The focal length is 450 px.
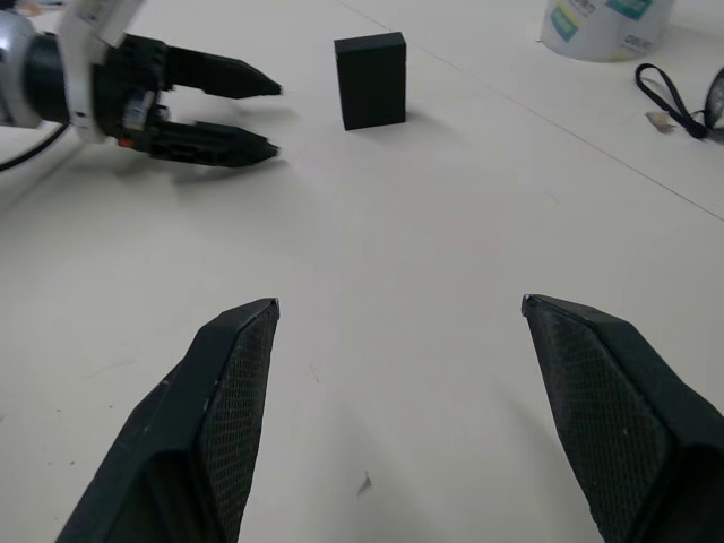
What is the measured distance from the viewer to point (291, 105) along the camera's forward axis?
1.071 ft

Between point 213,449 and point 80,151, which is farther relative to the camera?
point 80,151

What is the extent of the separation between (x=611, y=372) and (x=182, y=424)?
0.208ft

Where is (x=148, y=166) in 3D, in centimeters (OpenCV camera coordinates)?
(-13.6, -6.8, 29.1)

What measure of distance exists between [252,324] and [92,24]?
221mm

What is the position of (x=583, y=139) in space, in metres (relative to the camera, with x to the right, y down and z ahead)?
(0.141, -0.082, 0.277)

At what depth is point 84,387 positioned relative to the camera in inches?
7.36

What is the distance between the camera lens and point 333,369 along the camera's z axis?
0.587 ft

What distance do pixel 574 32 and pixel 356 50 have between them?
0.188 metres

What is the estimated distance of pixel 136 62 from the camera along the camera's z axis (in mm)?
250

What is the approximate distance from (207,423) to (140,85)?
0.247 meters

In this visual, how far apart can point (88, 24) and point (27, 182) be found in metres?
0.132

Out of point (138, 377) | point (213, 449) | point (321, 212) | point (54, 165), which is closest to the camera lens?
point (213, 449)

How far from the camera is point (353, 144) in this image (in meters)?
0.290

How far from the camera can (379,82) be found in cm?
28.0

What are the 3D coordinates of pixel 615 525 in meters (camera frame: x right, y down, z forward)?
(0.039, 0.039, 0.067)

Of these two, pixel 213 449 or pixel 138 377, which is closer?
pixel 213 449

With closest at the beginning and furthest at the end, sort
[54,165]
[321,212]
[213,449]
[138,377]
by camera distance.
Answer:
[213,449], [138,377], [321,212], [54,165]

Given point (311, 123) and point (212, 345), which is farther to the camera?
point (311, 123)

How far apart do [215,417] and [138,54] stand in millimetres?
261

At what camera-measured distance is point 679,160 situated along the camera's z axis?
0.256 meters

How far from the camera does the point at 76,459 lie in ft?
0.544

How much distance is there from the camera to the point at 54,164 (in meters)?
0.304
